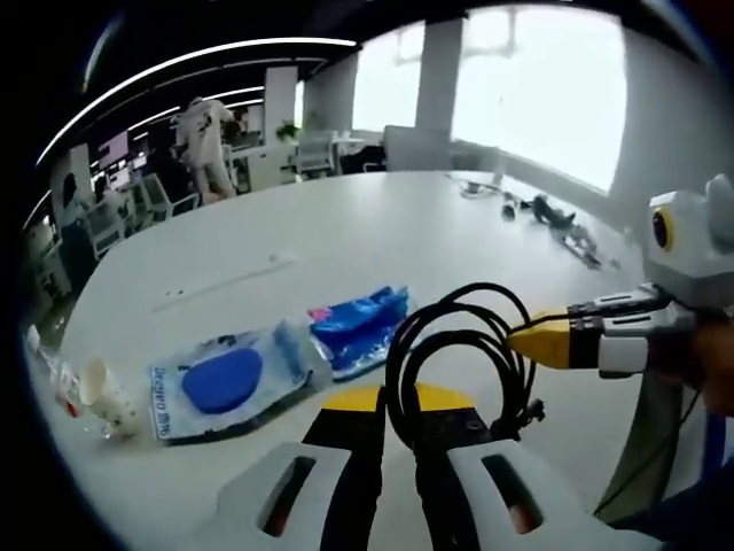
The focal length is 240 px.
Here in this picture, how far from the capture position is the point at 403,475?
0.542 ft

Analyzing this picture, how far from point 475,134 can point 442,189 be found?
67.49 inches

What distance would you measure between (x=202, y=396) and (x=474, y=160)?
2.624 meters

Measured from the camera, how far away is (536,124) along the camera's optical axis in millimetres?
1477

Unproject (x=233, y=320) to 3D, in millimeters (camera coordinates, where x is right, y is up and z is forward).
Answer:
(-226, -55, 293)

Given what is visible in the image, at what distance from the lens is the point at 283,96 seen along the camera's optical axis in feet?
12.410

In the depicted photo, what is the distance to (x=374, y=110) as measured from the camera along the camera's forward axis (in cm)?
314.7

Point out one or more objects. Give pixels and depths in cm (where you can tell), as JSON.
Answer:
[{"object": "blue disc", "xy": [220, 381], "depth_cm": 20.2}, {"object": "blue packet", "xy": [359, 323], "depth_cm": 27.9}, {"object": "bottle", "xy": [46, 365]}, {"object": "standing person", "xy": [204, 132]}, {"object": "coiled black cable", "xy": [457, 350]}, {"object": "paper cup", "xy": [106, 397]}]

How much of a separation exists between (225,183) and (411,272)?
2.496 meters

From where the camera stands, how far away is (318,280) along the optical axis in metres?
0.381

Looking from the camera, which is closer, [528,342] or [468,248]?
[528,342]

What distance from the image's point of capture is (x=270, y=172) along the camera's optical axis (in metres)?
2.538

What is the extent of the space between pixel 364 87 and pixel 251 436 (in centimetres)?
452.7

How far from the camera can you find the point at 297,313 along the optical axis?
0.320 metres

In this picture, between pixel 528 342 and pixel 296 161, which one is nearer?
pixel 528 342

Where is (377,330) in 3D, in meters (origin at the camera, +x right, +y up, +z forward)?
(-0.016, -0.057, 0.293)

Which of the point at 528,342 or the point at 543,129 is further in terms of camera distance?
the point at 543,129

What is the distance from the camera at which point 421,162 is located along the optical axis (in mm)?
1264
